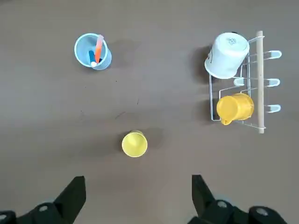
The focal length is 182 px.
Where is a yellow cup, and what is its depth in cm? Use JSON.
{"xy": [134, 143], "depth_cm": 59.6}
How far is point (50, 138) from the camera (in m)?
0.62
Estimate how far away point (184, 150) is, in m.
0.63
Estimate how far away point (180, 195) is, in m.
0.65
